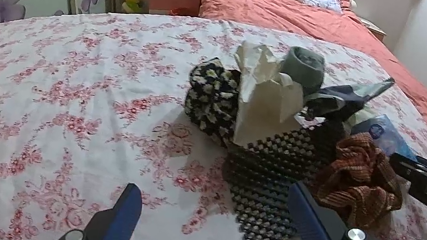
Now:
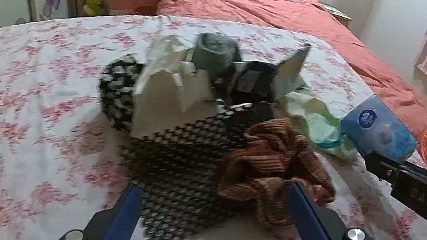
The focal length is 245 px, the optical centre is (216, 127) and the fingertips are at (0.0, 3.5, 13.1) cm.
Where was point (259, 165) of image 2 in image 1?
[356, 174]
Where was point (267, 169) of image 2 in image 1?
[361, 178]
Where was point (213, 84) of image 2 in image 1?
[304, 97]
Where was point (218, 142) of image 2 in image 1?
[312, 153]
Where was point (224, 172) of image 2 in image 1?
[325, 180]
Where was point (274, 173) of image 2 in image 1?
[364, 182]
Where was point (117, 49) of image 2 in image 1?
[186, 50]
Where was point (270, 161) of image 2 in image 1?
[363, 171]
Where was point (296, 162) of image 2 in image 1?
[377, 172]
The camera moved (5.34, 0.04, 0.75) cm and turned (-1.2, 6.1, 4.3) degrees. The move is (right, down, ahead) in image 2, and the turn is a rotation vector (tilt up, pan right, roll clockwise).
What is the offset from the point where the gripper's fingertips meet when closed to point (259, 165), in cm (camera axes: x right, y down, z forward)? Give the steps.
Match in image 1: (356, 174)
Lens distortion: too large to triangulate
Estimated depth ≈ 15.2 cm
Right of the camera = (x - centre x) · depth / focal length = (259 - 216) · 15.2 / 245 = 2.7 cm
Down from the camera = (y - centre y) · depth / focal length = (165 - 127) · 15.2 / 245 = 2.4 cm
From the fingertips = (right, down, depth) - fingertips = (2.7, 2.4, 15.2) - (0.0, 3.5, 13.1) = (2.7, -1.1, 2.1) cm
Between the fingers? no
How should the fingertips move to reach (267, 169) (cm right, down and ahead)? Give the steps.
Match in image 1: (361, 178)
Lens distortion: too large to triangulate
Estimated depth ≈ 15.3 cm
Right of the camera = (x - centre x) · depth / focal length = (267 - 216) · 15.3 / 245 = 3.2 cm
Down from the camera = (y - centre y) · depth / focal length = (169 - 127) · 15.3 / 245 = 2.6 cm
From the fingertips = (right, down, depth) - fingertips = (3.2, 2.6, 15.3) - (0.0, 3.5, 13.1) = (3.2, -0.9, 2.2) cm
Between the fingers? no
